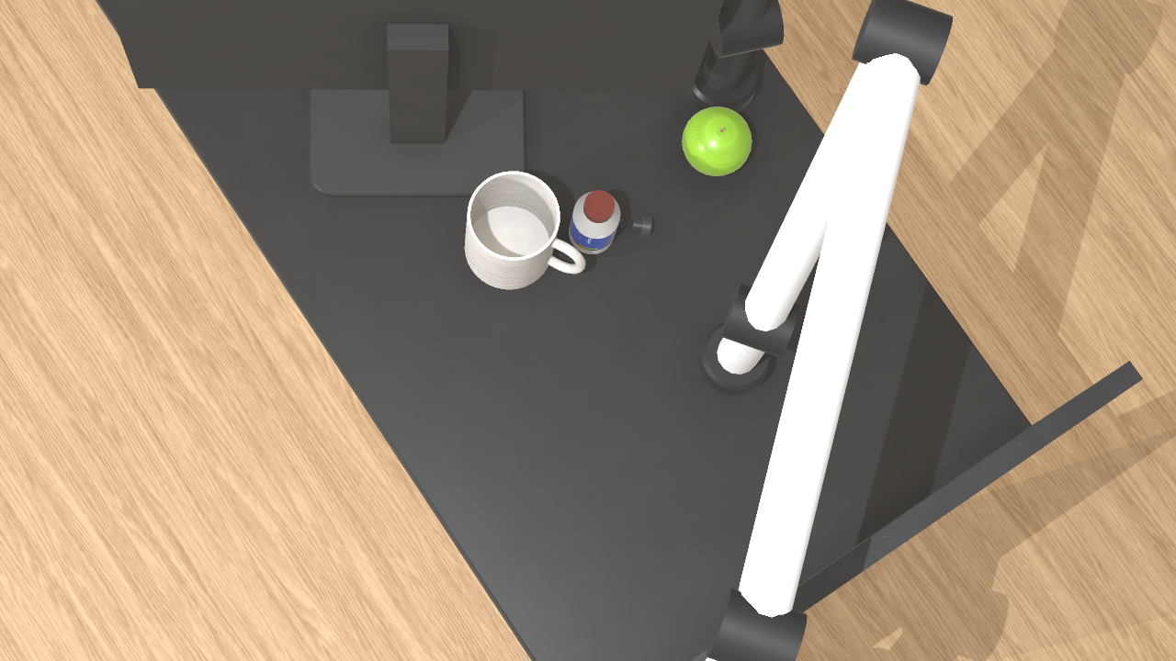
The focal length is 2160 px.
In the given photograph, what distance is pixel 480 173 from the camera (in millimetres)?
2195

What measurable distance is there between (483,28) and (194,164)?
119.0 centimetres

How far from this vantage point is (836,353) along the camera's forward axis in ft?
5.153

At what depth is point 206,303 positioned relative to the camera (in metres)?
3.012

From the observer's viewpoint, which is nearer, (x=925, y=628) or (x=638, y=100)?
(x=638, y=100)

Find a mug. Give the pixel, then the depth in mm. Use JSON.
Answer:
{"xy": [515, 230], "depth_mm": 2190}

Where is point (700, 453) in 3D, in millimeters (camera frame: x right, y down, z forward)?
(113, 123, 2157)

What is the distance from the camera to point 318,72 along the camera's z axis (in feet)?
6.761

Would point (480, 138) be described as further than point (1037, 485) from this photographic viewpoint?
No

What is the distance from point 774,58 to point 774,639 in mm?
1728

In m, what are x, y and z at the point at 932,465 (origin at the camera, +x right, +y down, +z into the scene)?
(0.347, 0.137, 2.172)

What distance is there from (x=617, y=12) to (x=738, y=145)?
29.0 cm

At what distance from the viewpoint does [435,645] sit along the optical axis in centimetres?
292.9

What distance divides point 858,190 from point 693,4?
0.399 m

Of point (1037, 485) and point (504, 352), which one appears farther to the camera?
point (1037, 485)

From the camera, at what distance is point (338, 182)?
2.181 meters

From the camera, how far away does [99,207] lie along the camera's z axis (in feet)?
9.943

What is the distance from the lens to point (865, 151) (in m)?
1.579
